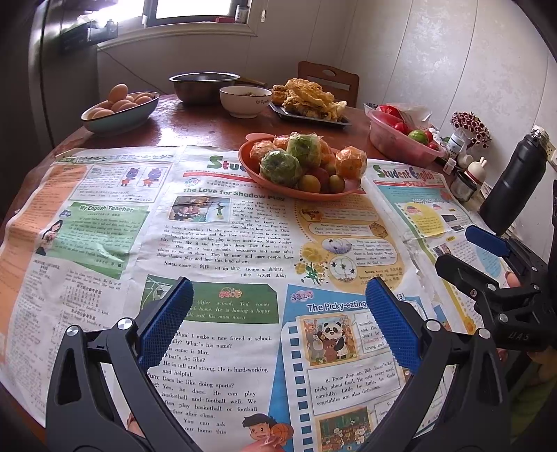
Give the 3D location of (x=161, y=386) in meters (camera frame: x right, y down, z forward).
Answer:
(-0.075, 0.105, 0.092)

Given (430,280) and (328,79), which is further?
(328,79)

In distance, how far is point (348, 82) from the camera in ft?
3.46

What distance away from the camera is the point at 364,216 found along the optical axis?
0.810 ft

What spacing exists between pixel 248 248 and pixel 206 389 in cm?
12.0

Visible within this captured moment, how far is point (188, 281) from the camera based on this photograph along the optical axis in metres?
0.10

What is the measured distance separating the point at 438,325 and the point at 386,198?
262mm

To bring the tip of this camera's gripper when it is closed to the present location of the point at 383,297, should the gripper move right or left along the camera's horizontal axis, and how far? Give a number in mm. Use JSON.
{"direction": "right", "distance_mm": 50}

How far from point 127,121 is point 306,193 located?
35.3 centimetres

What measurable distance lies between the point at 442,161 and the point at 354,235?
543 mm

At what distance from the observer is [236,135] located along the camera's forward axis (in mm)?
348

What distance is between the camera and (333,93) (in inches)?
42.79

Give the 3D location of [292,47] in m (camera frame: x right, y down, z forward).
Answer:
(0.087, -1.073, 0.990)

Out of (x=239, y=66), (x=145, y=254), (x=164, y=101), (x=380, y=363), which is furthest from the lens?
(x=239, y=66)

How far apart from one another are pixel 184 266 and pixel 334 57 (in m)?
1.58

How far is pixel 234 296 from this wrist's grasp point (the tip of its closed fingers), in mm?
44

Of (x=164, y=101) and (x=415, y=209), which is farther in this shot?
(x=164, y=101)

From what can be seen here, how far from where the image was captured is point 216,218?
7.90 inches

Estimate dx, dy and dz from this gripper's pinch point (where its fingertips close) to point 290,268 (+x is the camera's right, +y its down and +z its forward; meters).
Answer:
(0.010, 0.004, 0.047)

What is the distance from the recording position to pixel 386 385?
112 millimetres

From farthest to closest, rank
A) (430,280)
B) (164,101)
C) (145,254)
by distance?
(164,101)
(430,280)
(145,254)

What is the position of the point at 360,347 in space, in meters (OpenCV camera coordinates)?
(0.063, 0.095, 0.136)

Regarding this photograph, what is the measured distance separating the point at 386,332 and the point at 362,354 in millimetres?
73

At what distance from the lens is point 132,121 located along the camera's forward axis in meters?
0.30

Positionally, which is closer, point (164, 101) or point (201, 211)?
point (201, 211)

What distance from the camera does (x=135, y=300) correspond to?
0.13 meters

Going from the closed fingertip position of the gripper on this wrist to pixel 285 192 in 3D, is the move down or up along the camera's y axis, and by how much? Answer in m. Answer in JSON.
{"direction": "up", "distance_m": 0.066}
